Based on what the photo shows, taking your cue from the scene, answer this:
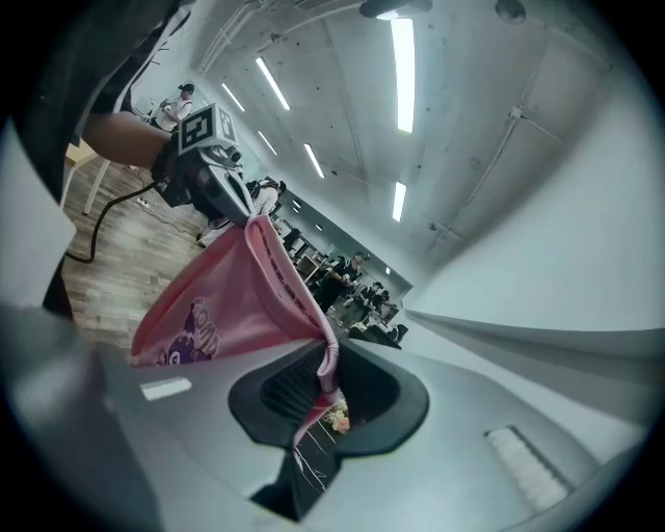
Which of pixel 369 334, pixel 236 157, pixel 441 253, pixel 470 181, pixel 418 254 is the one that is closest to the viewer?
pixel 236 157

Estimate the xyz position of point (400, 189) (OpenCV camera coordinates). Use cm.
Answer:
(110.2, -122.9, 245.0)

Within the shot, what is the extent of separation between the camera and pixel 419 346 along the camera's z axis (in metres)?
1.662

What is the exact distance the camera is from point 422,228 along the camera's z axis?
350.6 cm

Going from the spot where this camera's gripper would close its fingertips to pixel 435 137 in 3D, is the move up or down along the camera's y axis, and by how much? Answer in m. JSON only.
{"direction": "up", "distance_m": 1.770}

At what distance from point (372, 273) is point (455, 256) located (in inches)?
103.22

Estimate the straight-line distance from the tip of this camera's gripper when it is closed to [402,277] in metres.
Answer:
4.469

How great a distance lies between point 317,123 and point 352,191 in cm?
232.5

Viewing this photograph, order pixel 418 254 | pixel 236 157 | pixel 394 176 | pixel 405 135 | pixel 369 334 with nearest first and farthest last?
pixel 236 157
pixel 369 334
pixel 405 135
pixel 394 176
pixel 418 254

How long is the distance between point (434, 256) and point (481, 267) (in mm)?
2760

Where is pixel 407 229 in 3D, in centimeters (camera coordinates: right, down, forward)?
(198.4, -89.0, 408.9)

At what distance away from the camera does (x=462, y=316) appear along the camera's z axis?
3.275ft

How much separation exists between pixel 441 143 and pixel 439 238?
203.7 cm

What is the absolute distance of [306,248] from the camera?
518.0cm

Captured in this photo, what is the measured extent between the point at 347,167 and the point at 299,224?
253.9 cm

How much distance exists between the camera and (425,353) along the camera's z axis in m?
1.377

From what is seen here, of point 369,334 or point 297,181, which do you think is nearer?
point 369,334

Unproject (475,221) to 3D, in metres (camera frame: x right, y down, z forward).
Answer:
(2.248, -0.636, 2.008)

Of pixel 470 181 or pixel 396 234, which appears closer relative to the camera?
pixel 470 181

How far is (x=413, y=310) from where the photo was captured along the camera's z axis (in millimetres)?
2729

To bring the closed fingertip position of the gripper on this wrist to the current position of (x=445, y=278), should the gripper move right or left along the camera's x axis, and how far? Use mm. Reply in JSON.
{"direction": "right", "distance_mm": 1815}

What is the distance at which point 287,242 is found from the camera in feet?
14.097

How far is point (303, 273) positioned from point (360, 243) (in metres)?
2.175

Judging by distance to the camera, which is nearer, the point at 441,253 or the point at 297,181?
the point at 441,253

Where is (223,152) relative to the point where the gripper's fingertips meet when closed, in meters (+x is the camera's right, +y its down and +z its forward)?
(-0.157, -0.212, 0.066)

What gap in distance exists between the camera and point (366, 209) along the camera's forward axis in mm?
4749

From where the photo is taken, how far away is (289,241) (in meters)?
4.302
